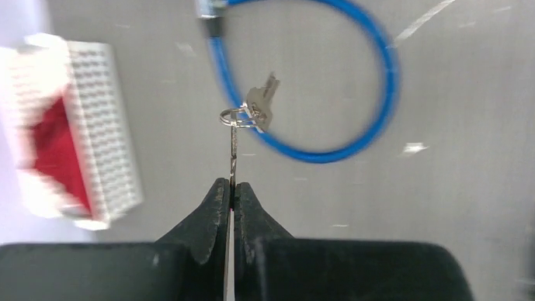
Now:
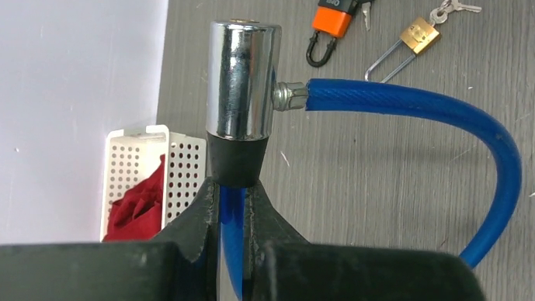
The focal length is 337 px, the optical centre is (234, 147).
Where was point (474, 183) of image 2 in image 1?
[351, 44]
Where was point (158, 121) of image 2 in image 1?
[50, 30]
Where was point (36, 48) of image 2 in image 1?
out of view
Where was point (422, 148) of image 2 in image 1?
[308, 18]
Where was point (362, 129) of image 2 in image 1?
[254, 6]
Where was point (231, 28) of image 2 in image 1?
moved
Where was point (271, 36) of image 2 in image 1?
out of view
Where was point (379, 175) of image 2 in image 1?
[274, 51]
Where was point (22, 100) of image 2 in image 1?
out of view
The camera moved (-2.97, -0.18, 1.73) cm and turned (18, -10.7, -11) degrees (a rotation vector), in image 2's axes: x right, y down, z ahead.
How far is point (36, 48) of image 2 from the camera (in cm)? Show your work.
Match in image 1: out of view, so can't triangulate
Depth ≈ 55.2 cm
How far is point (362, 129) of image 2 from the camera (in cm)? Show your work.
Match in image 1: (254, 6)
Lens distortion: small
Without the rotation = (254, 6) rotated by (-18, 10.7, 11) degrees = (331, 128)
Disparity in x = 331 - 362 = -31 px
Pixels from centre = 331 - 234 = 97 px
Depth = (focal length × move right - pixels from centre × move ahead) / disparity = (337 × (-2.97) - 97 × 1.73) / (-31) = (-1000.89 - 167.81) / (-31) = -1168.7 / (-31) = 37.7 cm
